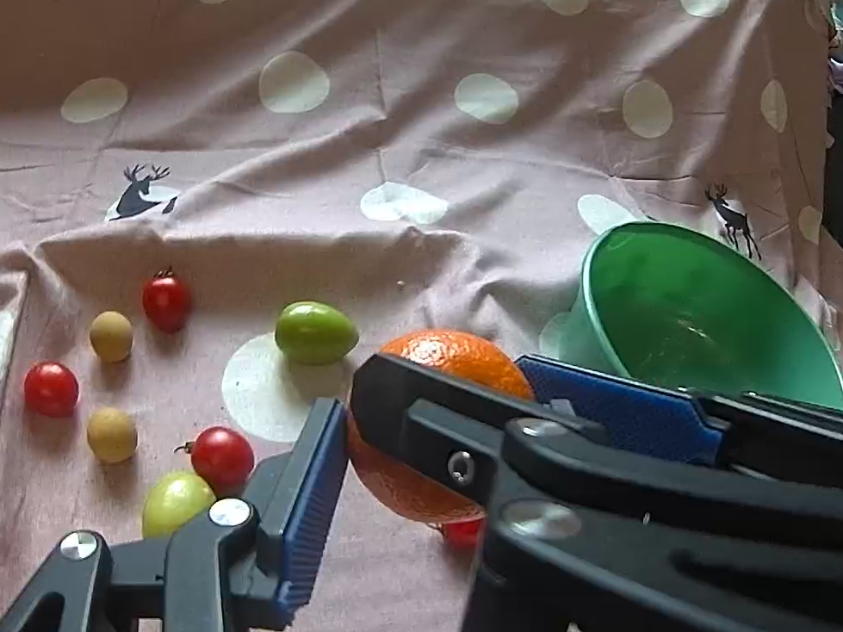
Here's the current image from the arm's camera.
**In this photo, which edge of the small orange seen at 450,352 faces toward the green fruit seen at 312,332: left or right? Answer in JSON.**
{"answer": "left"}

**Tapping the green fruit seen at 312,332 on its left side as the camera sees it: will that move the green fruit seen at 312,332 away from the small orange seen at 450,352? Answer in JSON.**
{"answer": "no"}

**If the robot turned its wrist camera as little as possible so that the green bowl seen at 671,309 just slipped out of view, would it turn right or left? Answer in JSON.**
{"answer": "left"}

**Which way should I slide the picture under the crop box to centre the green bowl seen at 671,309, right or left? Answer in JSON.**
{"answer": "left"}

